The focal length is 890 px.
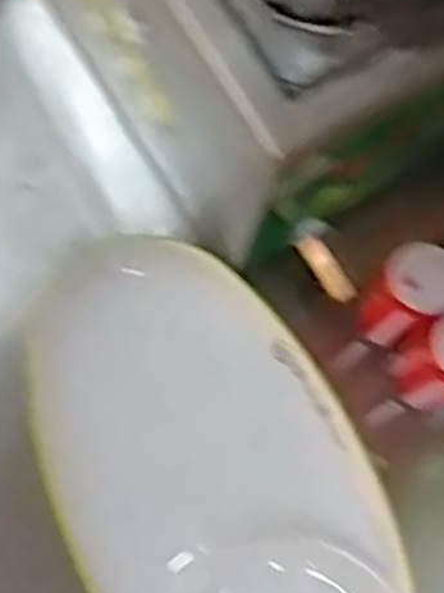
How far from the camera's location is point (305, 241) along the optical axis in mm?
606

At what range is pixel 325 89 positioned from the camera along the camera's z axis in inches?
17.66

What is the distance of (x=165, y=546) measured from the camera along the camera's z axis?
570 mm

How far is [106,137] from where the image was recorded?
27.02 inches

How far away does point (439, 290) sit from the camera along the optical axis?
55.7 centimetres

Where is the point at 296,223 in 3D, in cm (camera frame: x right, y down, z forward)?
(4.8, -4.8, 59.7)

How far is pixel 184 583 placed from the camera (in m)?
0.562

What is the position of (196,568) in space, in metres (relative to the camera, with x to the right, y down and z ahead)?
(-0.017, 0.174, 0.565)

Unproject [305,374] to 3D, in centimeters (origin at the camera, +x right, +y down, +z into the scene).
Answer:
(5.5, 5.3, 60.6)

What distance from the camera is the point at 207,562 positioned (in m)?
0.567

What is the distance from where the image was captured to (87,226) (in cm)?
69.0

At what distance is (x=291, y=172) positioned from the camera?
46.7 cm

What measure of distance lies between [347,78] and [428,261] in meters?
0.151
